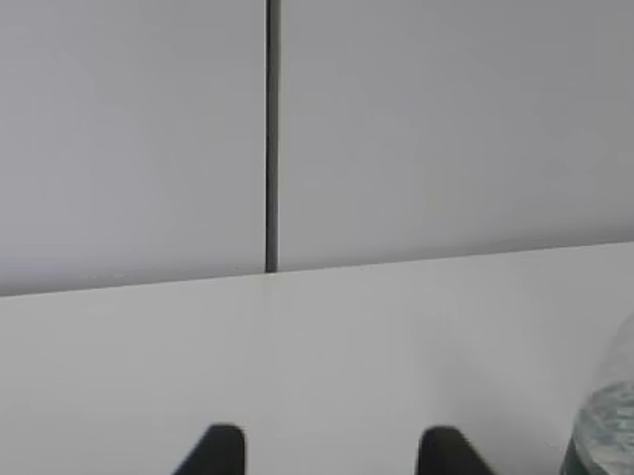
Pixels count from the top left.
the surface at [141, 315] depth (from camera) = 46.6 centimeters
camera depth of the surface at [187, 55] = 44.3 centimeters
farther from lens, the surface at [197, 391] or the surface at [32, 246] = the surface at [32, 246]
the surface at [211, 345] distance from viewpoint = 44.3 centimeters
the surface at [141, 188] z distance from camera = 48.0 centimeters
lens-to-surface at [179, 49] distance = 44.1 centimeters
Distance (the surface at [32, 246], the surface at [141, 188]) = 7.9 centimeters
real distance the surface at [187, 55] to the surface at [179, 49] = 0.5 centimeters
